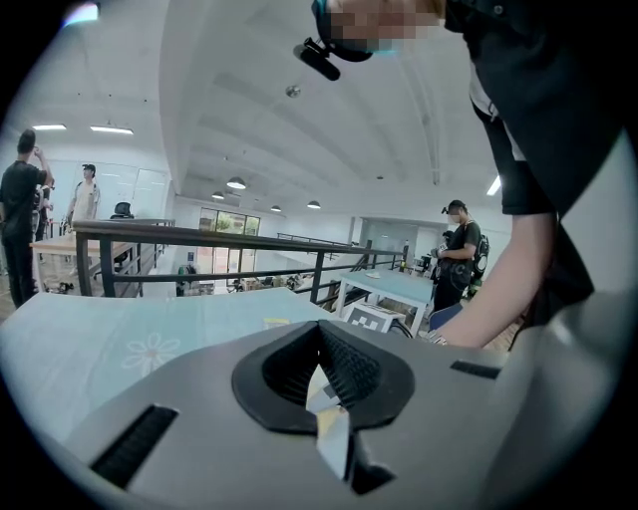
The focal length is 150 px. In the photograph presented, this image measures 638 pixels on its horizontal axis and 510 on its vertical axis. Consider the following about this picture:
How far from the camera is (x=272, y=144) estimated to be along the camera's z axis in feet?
11.443

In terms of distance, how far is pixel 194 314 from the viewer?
0.413m

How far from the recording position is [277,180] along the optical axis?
533.8 cm

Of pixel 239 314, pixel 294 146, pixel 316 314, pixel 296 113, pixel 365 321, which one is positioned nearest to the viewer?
pixel 365 321

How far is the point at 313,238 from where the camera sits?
20.072ft

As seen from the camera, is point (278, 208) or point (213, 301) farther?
point (278, 208)

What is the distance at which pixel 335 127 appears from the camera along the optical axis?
9.028 ft

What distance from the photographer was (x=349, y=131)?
9.345ft

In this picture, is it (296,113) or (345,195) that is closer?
(296,113)

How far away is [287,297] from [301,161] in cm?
467.5

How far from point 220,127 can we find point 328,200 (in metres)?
4.346

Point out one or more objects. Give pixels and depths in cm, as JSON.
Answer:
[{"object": "railing", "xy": [199, 239], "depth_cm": 62.4}]

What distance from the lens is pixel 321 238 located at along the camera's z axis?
5990 millimetres

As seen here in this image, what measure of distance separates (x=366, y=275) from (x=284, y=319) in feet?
3.759

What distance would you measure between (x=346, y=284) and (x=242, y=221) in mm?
5877

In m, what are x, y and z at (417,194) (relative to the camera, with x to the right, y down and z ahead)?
(3.281, -1.844, 4.235)

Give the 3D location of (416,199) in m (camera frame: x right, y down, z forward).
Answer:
(3.247, -1.679, 4.273)

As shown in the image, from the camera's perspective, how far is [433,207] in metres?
3.972
